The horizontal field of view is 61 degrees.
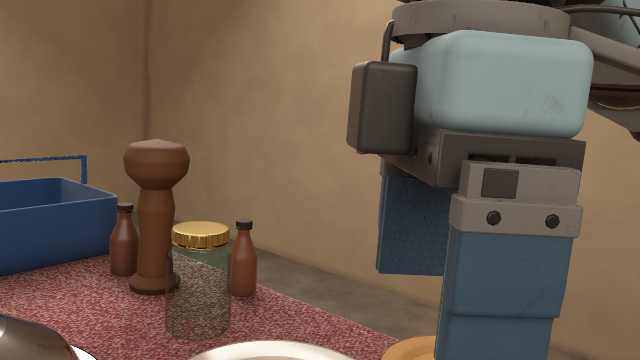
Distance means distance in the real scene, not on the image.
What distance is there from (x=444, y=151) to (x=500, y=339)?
67 millimetres

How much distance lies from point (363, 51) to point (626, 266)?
62.95 inches

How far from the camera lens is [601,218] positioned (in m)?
2.22

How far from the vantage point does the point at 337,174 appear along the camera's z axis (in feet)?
10.04

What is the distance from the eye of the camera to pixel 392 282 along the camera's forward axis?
289.4cm

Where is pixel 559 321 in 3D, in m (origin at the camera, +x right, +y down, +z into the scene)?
(1.049, 0.620, 2.367)

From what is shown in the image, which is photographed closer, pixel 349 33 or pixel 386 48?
pixel 386 48

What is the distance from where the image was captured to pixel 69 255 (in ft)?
2.85

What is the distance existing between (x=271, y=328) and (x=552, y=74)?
57.6cm

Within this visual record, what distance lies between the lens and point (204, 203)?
12.549ft

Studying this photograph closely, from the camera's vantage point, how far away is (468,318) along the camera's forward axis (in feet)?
0.60

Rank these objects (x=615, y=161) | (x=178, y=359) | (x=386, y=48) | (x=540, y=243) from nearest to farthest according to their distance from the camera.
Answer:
(x=540, y=243) → (x=386, y=48) → (x=178, y=359) → (x=615, y=161)

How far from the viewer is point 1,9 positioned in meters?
3.27

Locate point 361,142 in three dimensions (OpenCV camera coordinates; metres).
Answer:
(0.016, -0.015, 0.210)

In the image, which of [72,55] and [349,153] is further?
[72,55]

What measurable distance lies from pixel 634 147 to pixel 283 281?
179.8 cm

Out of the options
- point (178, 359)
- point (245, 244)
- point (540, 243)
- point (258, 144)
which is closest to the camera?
point (540, 243)

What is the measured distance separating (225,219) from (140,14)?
166.2cm

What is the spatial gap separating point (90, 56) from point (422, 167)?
3.99 meters

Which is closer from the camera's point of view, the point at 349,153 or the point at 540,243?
the point at 540,243

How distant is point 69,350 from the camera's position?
1.642 ft

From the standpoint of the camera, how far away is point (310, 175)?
3.19 m

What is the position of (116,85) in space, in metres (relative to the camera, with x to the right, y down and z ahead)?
(-1.478, -0.687, 3.929)
